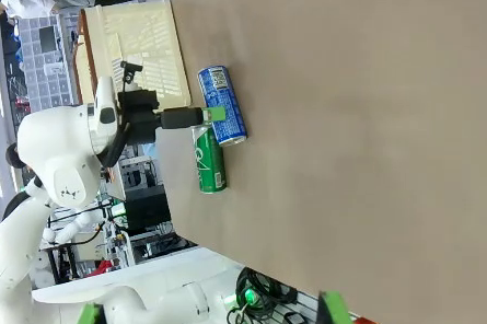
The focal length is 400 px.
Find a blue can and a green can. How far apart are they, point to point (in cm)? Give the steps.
Blue can: pixel (215, 79), depth ~ 63.2 cm
Green can: pixel (207, 170), depth ~ 73.5 cm
Offset in the image plane ~ 14.6 cm
Depth offset = 73.5 - 63.2 = 10.3 cm
Total distance = sqrt(offset in the image plane**2 + depth offset**2) = sqrt(14.6**2 + 10.3**2) = 17.9 cm
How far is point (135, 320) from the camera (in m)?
0.949
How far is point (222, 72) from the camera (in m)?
0.637
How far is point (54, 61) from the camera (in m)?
5.787
